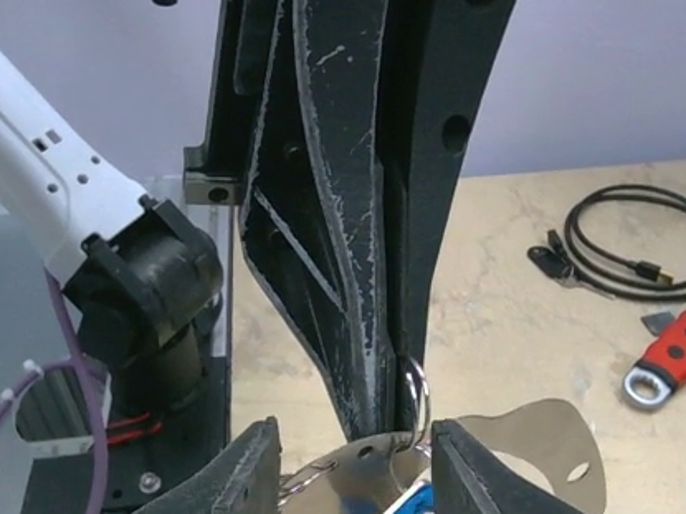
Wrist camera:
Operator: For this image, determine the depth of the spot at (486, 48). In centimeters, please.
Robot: 17.1 cm.
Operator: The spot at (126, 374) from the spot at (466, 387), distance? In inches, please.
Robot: 9.5 in.
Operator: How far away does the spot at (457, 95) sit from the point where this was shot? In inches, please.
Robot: 6.8 in.
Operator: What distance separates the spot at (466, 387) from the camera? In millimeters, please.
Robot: 526 mm.
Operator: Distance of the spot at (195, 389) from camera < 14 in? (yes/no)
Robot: No.
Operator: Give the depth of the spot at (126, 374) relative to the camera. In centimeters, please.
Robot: 47.4 cm.
